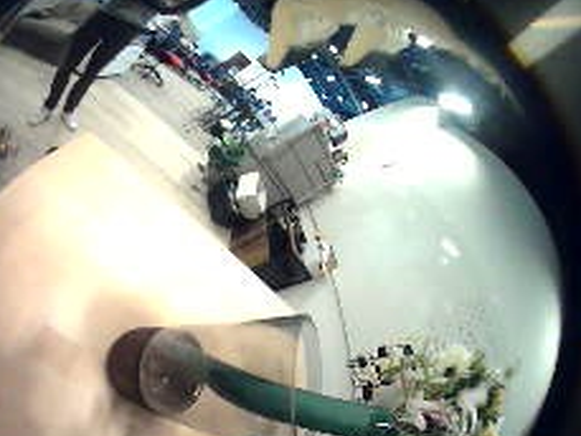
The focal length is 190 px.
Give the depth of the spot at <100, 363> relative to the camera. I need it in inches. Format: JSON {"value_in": 4.2}
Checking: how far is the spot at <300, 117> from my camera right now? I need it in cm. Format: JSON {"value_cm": 238.1}
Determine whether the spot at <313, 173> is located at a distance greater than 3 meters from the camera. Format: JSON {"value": false}
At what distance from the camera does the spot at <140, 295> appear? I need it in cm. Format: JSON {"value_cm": 22.5}
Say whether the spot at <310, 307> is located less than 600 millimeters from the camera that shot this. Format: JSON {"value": false}
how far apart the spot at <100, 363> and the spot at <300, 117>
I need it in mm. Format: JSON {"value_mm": 2709}
